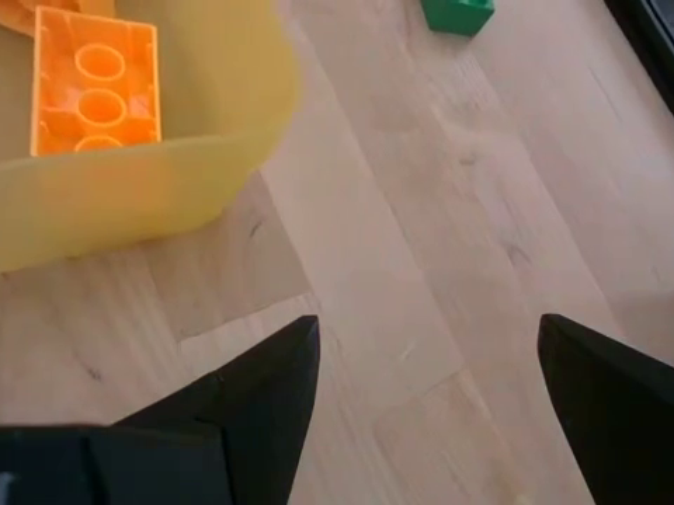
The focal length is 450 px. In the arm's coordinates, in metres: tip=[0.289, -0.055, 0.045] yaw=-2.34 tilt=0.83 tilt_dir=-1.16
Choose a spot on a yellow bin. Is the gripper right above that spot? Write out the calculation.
Yellow bin: pixel (27, 211)
Spot straight below the gripper: (353, 364)
Offset right in the image ≈ -0.087 m
Offset up in the image ≈ 0.019 m
Image right, in the arm's axes = (cos(yaw), sin(yaw)) = (cos(-2.34), sin(-2.34)) = (-0.696, -0.718)
Image up, in the arm's axes = (-sin(yaw), cos(yaw)) = (0.718, -0.696)
Move = offset right × image right + offset up × image up = -0.087 × (-0.696, -0.718) + 0.019 × (0.718, -0.696) = (0.074, 0.049) m
Target = tip + move = (0.289, -0.055) + (0.074, 0.049) = (0.363, -0.006) m
Distance to move = √(0.074² + 0.049²) = 0.089 m
Lined up (within 0.02 m)? 0.089 ≥ 0.02, so no
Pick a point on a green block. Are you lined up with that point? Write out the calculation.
Green block: pixel (464, 21)
Spot straight below the gripper: (353, 364)
Offset right in the image ≈ 0.055 m
Offset up in the image ≈ 0.178 m
Image right, in the arm's axes = (cos(yaw), sin(yaw)) = (cos(-2.34), sin(-2.34)) = (-0.696, -0.718)
Image up, in the arm's axes = (-sin(yaw), cos(yaw)) = (0.718, -0.696)
Move = offset right × image right + offset up × image up = 0.055 × (-0.696, -0.718) + 0.178 × (0.718, -0.696) = (0.090, -0.163) m
Target = tip + move = (0.289, -0.055) + (0.090, -0.163) = (0.379, -0.218) m
Distance to move = √(0.090² + (-0.163)²) = 0.186 m
Lined up (within 0.02 m)? 0.186 ≥ 0.02, so no
